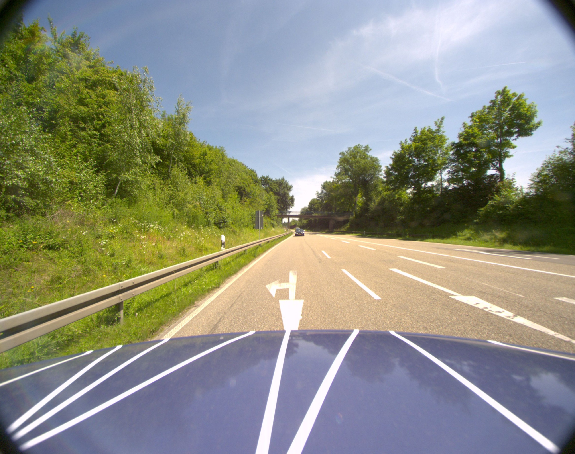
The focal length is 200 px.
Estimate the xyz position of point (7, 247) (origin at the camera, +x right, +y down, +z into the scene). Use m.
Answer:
(-7.28, 0.46, 5.22)

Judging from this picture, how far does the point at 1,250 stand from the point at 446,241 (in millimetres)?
25740

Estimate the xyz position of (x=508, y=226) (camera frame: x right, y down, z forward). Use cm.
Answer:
(1877, -21, 1723)

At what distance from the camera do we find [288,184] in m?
76.5

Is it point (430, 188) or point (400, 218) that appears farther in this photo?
point (400, 218)

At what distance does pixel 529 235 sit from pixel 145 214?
85.7 feet

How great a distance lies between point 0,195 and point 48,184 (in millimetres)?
1103

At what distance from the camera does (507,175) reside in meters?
19.3

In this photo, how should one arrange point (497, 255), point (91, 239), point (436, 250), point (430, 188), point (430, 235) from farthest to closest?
point (430, 188), point (430, 235), point (436, 250), point (497, 255), point (91, 239)

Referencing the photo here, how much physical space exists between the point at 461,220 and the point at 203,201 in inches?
1079

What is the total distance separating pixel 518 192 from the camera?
1770 centimetres

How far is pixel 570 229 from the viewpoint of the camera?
13.0 metres

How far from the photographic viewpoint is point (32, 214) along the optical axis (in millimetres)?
6667

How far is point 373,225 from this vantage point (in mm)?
42645

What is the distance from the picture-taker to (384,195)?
3788 cm

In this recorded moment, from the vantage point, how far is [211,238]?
15.8 metres

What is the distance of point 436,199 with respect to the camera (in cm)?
2620

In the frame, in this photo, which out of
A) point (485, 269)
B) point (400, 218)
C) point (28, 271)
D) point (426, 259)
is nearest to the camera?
point (28, 271)

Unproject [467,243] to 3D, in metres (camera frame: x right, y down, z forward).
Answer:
(15.65, 1.25, 17.64)

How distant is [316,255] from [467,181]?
74.3ft

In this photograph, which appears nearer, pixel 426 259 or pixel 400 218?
pixel 426 259

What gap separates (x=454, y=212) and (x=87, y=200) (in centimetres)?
3225

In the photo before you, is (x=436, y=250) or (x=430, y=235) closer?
(x=436, y=250)
